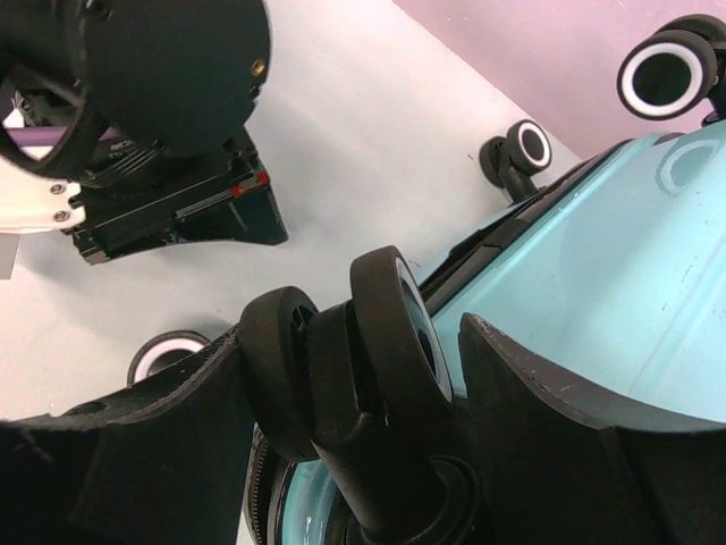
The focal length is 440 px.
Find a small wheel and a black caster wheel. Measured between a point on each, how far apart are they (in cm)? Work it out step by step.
Small wheel: pixel (666, 74), depth ≈ 27.9 cm
Black caster wheel: pixel (167, 349), depth ≈ 26.3 cm
Offset across the image ≈ 36.4 cm
Depth offset = 27.9 − 26.3 = 1.6 cm
Distance = √(offset across the image² + depth offset²) = √(36.4² + 1.6²) = 36.4 cm
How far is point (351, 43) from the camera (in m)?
0.428
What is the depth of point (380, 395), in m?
0.118
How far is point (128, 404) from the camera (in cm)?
7.6
